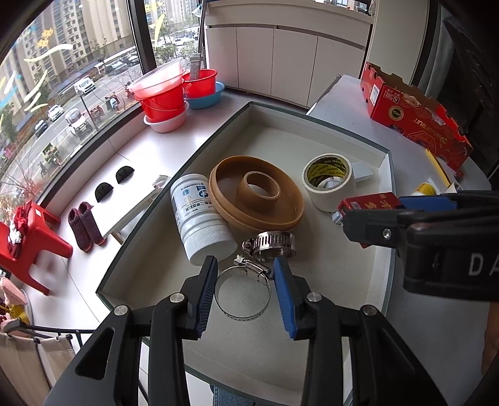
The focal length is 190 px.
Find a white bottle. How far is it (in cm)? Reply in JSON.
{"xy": [205, 233], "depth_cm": 12.7}
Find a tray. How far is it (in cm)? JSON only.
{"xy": [252, 358], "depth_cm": 11.6}
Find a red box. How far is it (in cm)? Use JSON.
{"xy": [378, 86], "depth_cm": 24.7}
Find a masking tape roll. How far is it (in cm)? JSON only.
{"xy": [326, 165], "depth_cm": 17.2}
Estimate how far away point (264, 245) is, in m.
0.13
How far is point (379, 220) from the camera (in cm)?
7.6
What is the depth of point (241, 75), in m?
1.20
